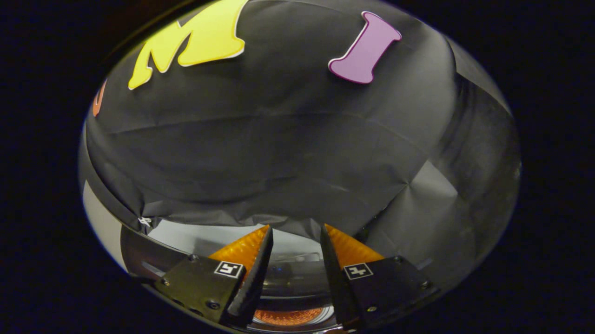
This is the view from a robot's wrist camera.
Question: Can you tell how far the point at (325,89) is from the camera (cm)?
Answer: 28.6 cm

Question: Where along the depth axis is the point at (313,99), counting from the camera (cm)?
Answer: 30.2 cm

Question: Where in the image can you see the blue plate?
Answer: I can't find the blue plate in this picture.

